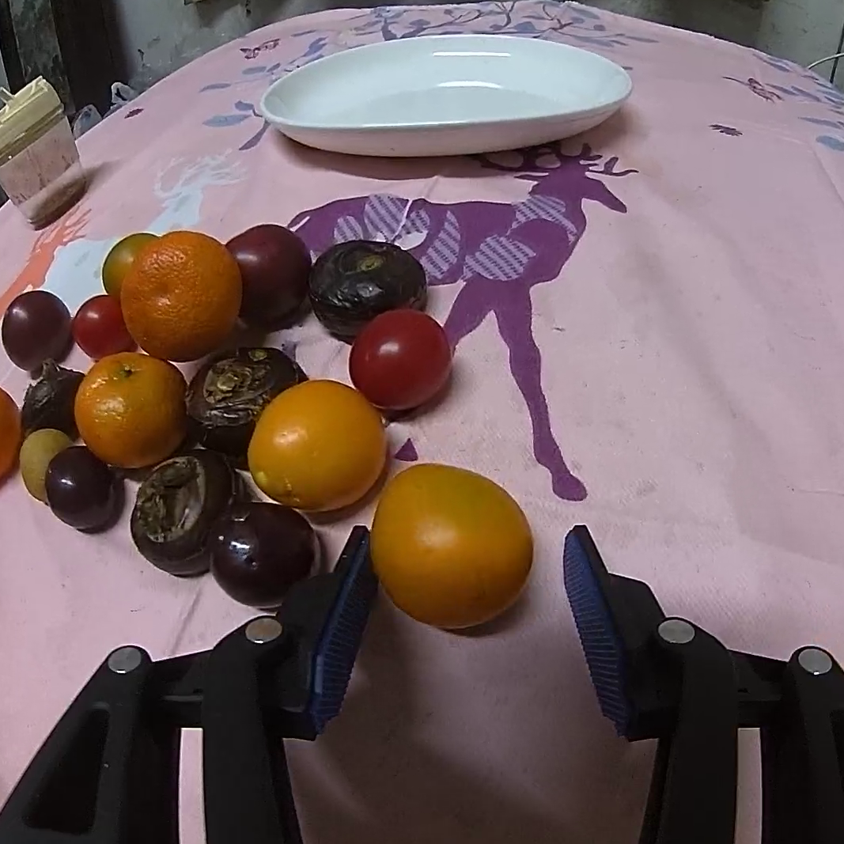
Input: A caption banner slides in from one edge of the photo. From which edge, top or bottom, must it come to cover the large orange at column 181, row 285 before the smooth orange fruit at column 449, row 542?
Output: Top
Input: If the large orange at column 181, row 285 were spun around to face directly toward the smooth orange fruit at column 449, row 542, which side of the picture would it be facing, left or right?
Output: Right
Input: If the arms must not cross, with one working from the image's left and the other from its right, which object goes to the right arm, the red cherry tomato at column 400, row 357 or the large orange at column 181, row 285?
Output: The red cherry tomato
